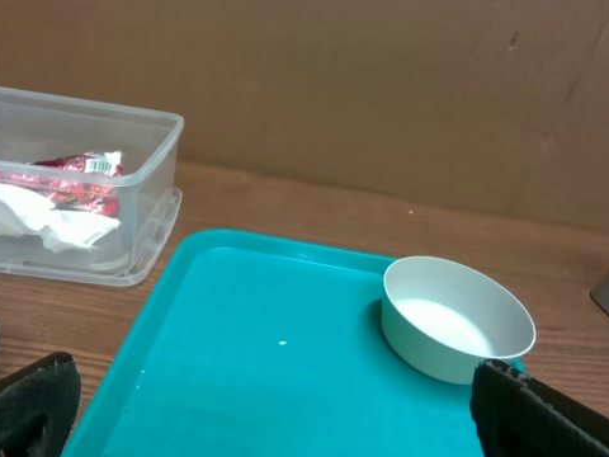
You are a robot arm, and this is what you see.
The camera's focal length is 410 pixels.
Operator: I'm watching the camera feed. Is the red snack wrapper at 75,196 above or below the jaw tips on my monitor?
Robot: Above.
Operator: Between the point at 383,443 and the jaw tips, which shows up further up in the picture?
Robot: The jaw tips.
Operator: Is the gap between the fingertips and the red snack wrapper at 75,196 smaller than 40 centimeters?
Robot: Yes.
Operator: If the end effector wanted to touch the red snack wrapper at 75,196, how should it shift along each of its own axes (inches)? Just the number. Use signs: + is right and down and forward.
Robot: (-6.2, 1.8, 9.0)
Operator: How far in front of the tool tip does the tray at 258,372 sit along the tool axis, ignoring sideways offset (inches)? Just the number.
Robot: 6.0
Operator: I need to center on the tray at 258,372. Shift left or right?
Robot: left
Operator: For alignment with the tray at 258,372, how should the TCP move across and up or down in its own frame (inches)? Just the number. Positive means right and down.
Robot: (-0.6, 6.0)
